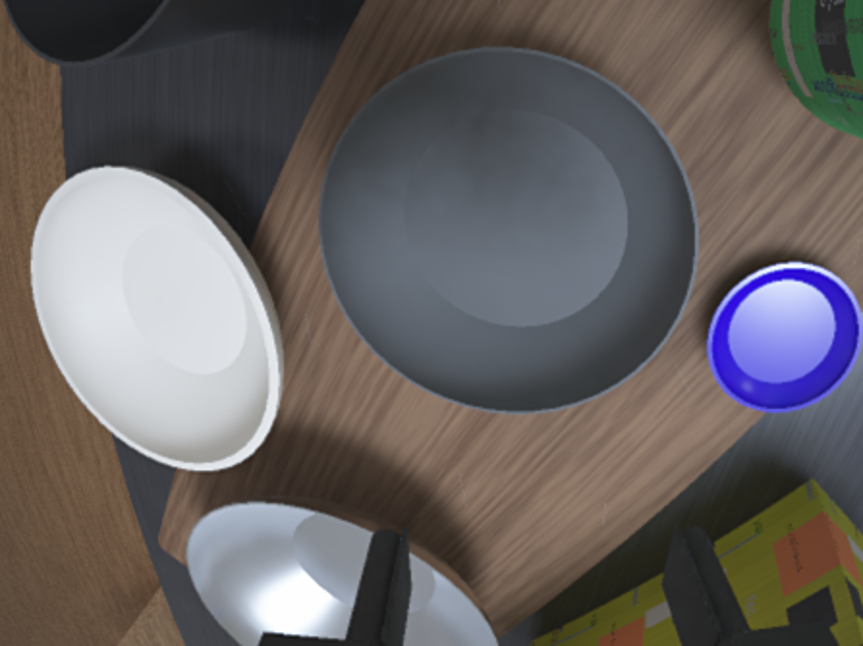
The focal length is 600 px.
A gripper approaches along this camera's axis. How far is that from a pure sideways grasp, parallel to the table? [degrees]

Roughly 60 degrees.

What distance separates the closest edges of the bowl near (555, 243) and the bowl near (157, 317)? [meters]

Roughly 0.025 metres.

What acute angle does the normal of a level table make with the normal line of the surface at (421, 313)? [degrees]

Roughly 42 degrees.

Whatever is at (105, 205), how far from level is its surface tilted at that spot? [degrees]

Roughly 42 degrees.

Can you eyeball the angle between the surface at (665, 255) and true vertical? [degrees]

Roughly 40 degrees.

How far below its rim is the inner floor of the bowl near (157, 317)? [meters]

Roughly 0.031 metres.

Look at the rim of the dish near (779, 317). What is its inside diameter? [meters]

Roughly 0.056 metres.

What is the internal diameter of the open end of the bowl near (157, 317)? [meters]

Roughly 0.130 metres.

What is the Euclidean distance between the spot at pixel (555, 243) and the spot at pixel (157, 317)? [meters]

Roughly 0.183 metres.

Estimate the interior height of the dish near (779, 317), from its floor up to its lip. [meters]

Roughly 0.007 metres.

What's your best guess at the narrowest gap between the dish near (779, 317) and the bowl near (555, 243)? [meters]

Roughly 0.022 metres.

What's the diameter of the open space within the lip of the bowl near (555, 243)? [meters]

Roughly 0.116 metres.

